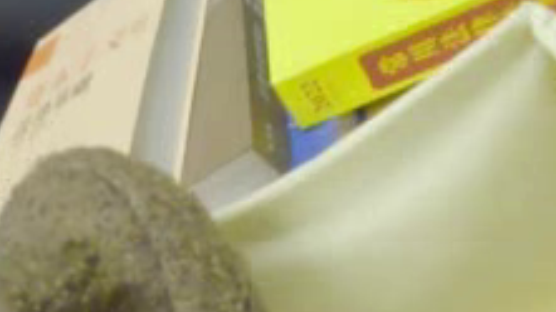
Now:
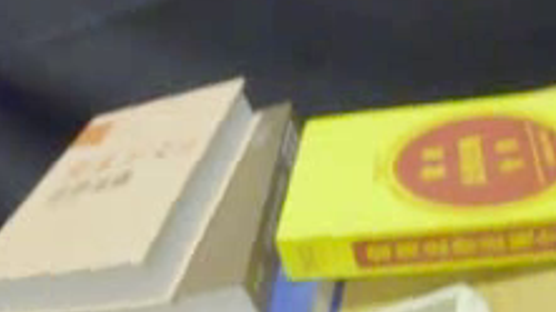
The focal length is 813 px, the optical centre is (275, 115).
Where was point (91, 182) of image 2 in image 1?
[53, 100]
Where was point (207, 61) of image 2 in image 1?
out of view
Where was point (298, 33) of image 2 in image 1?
out of view
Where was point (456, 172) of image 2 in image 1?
out of view
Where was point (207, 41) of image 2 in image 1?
out of view
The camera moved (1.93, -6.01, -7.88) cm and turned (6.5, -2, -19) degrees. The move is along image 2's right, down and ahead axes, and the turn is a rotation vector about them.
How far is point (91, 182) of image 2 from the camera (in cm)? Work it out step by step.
In image 1: (53, 100)
Lens distortion: too large to triangulate
Depth by eye ≈ 65.9 cm
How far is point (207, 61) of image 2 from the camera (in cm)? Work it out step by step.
In image 1: out of view, so can't triangulate
Depth by eye ≈ 88.7 cm
